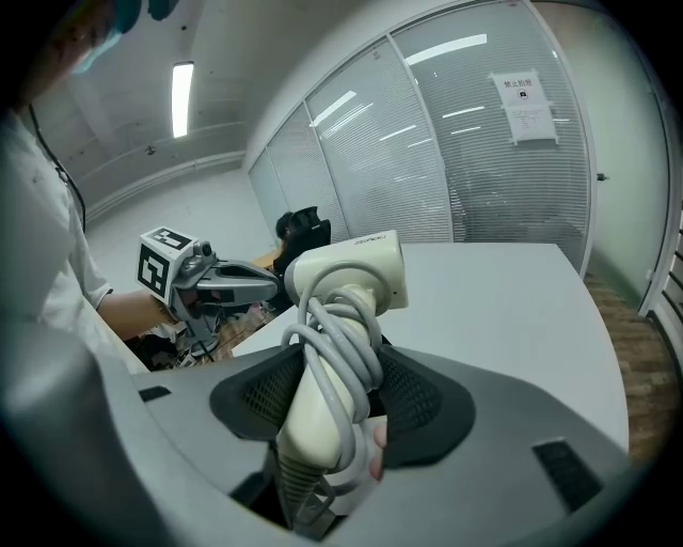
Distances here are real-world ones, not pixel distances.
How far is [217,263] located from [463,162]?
1358 mm

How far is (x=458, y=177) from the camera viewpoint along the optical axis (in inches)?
35.28

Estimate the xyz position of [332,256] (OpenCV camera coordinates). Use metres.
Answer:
(-0.010, -0.011, 0.125)

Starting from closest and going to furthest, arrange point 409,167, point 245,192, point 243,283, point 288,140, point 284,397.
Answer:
point 284,397 < point 243,283 < point 409,167 < point 288,140 < point 245,192

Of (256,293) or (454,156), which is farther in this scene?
(454,156)

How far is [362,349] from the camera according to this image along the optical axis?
78 mm

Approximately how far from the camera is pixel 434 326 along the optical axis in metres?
0.35

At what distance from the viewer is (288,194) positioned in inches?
87.16

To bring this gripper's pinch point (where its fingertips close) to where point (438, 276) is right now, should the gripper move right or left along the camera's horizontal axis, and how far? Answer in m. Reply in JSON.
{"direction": "right", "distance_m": 0.328}

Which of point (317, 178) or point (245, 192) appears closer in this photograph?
point (317, 178)

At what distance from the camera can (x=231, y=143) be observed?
2302 millimetres

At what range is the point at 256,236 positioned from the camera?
3.14 m

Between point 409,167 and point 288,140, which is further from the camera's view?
point 288,140

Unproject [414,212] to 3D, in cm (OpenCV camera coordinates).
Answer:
(56.7, -48.3, 123.3)

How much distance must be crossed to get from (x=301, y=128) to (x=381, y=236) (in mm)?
2169

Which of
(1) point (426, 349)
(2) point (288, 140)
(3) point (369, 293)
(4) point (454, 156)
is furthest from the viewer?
(2) point (288, 140)

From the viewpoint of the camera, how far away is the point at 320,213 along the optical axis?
6.445 feet

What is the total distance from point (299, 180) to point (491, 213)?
82.16 inches

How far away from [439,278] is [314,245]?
1.02m

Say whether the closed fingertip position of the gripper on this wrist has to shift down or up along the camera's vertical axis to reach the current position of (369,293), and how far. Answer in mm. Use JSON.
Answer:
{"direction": "up", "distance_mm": 37}

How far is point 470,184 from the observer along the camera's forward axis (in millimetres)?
866

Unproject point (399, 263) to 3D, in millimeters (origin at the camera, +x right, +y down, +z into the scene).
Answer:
(38, -5, 111)

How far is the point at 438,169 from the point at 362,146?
0.68m

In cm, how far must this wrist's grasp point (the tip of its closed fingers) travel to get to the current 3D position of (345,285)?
4.4

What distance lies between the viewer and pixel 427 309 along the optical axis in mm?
404

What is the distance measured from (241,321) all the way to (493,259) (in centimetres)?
280.7

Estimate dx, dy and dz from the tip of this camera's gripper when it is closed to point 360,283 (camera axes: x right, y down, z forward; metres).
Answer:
(0.017, -0.044, 0.009)
